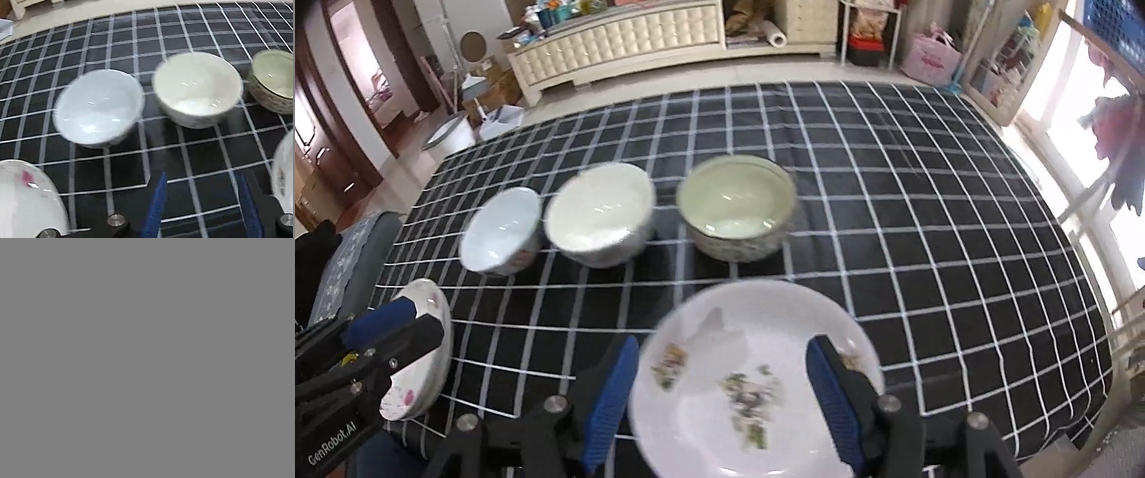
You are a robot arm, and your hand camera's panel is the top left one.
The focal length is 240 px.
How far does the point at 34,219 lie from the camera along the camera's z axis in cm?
24.8

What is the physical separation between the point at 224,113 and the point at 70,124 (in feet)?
0.616

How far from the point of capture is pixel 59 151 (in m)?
0.309

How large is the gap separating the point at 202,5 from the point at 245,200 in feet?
1.649

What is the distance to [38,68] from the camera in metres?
0.419

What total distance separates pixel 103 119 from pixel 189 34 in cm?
24.0

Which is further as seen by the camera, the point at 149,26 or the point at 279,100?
the point at 149,26

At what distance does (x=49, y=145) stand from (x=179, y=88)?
20.1 centimetres

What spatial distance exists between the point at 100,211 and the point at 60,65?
279 mm

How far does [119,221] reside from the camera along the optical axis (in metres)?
0.078

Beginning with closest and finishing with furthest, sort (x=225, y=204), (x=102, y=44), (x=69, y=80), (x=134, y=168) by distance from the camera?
1. (x=225, y=204)
2. (x=134, y=168)
3. (x=69, y=80)
4. (x=102, y=44)

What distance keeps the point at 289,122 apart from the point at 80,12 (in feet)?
4.698

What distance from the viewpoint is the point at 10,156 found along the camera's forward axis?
1.025ft

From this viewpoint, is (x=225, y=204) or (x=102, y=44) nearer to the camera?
(x=225, y=204)

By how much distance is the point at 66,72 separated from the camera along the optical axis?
1.310 feet

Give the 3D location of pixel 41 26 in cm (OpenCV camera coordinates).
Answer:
(-71.7, -57.7, 134.0)

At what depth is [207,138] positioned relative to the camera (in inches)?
11.57

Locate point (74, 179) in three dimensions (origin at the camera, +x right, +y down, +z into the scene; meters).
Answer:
(-0.095, 0.076, 0.282)

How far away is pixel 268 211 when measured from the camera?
0.075 meters

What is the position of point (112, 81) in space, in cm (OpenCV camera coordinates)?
(-4.7, -4.9, 30.9)

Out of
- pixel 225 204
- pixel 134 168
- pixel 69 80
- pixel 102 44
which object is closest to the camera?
pixel 225 204

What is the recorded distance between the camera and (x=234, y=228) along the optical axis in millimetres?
224

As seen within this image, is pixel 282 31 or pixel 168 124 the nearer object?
pixel 168 124
